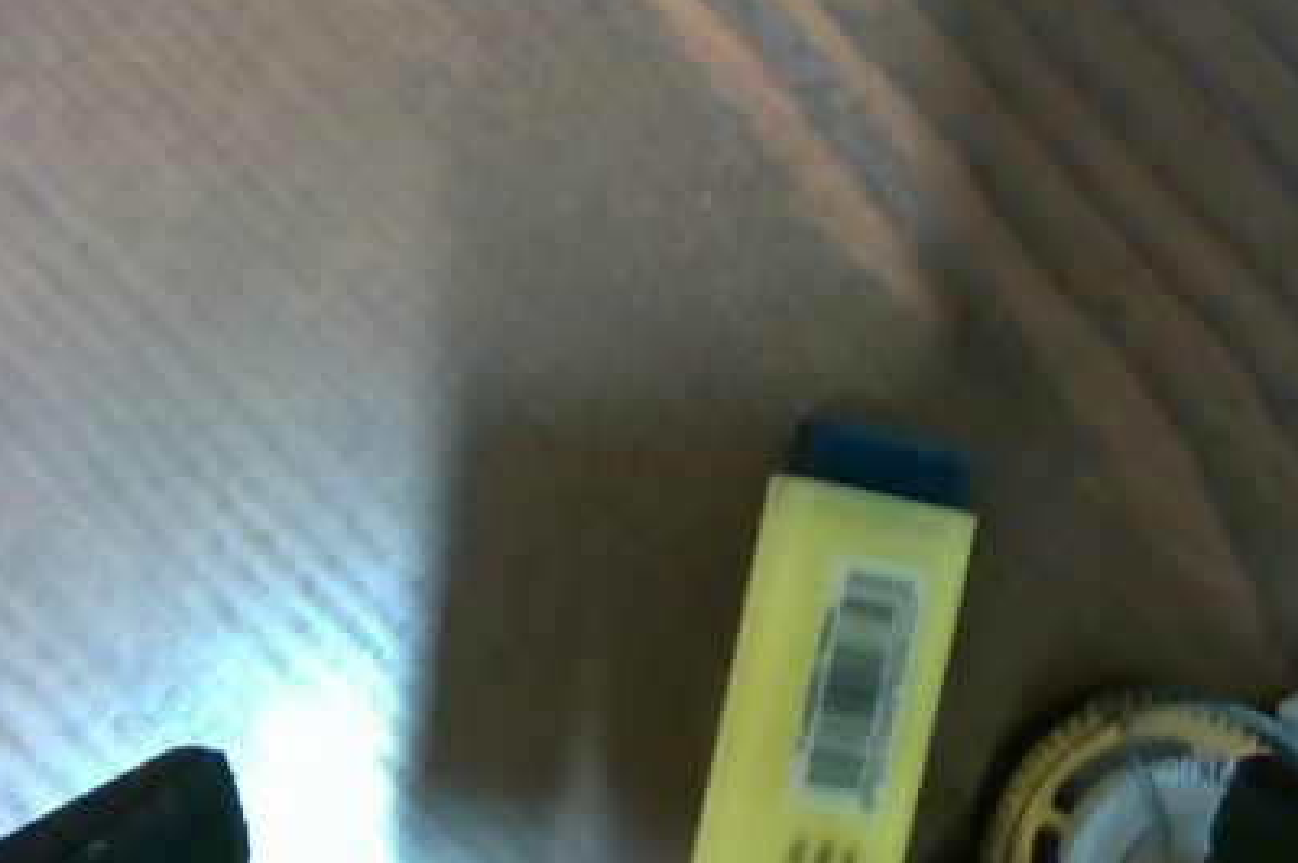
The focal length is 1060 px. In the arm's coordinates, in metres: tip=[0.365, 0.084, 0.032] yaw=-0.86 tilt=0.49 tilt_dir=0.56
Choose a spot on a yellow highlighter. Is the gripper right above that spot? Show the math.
Yellow highlighter: at (864, 517)
Where the gripper would land: (682, 705)
Offset right in the image: about 0.019 m
Offset up in the image: about 0.026 m
Image right, in the arm's axes = (cos(yaw), sin(yaw)) = (cos(-0.86), sin(-0.86)) = (0.652, -0.758)
Image up, in the arm's axes = (-sin(yaw), cos(yaw)) = (0.758, 0.652)
Move = offset right * image right + offset up * image up = 0.019 * (0.652, -0.758) + 0.026 * (0.758, 0.652) = (0.032, 0.003) m
New position = tip + move = (0.365, 0.084) + (0.032, 0.003) = (0.397, 0.087) m
Length of the move = sqrt(0.032^2 + 0.003^2) = 0.032 m
Lined up (within 0.02 m)? 0.032 >= 0.02, so no
